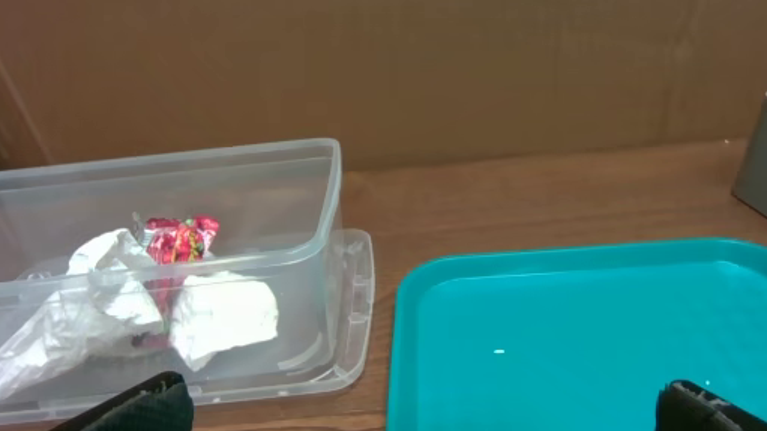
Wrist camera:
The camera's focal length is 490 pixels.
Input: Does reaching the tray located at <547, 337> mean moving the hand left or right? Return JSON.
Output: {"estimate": "right"}
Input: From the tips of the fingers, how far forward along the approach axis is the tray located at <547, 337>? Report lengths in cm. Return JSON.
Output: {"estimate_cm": 19.7}
